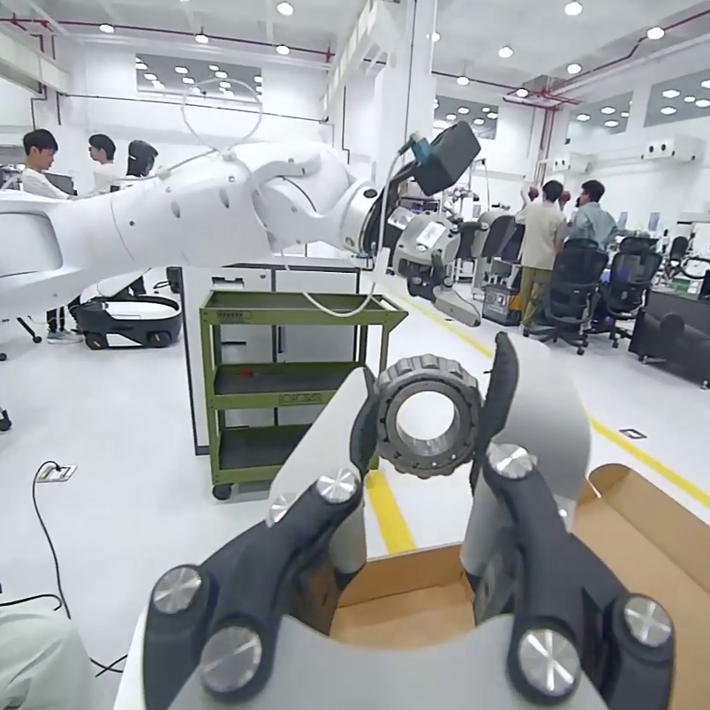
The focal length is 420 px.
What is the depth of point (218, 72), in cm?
569.2
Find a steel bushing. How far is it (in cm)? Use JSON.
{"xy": [412, 376], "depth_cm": 11.9}
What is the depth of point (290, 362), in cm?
180.7
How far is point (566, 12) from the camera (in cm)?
449.5
